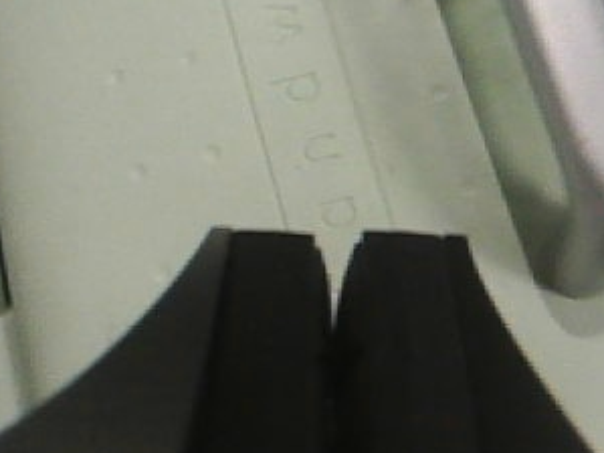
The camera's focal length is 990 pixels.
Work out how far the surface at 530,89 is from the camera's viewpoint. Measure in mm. around 269 mm
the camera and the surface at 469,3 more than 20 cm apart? yes
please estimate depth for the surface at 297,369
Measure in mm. around 92 mm
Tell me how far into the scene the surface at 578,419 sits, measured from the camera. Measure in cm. around 28.4 cm
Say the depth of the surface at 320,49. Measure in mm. around 281 mm
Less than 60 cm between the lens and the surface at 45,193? yes
